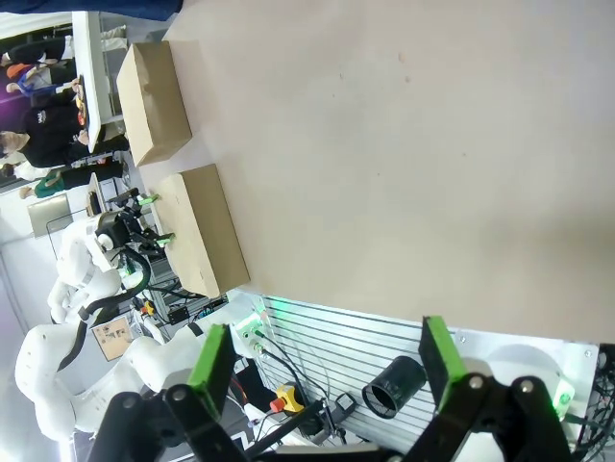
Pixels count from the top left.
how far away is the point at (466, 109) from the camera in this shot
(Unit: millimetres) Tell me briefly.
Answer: It's roughly 268 mm from the lens.
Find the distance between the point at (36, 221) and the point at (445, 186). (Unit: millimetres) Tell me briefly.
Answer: I'd say 6815 mm.
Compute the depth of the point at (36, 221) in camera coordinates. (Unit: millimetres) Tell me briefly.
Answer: It's roughly 4903 mm from the lens.
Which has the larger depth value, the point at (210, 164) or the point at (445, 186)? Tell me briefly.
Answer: The point at (210, 164) is the farther one.
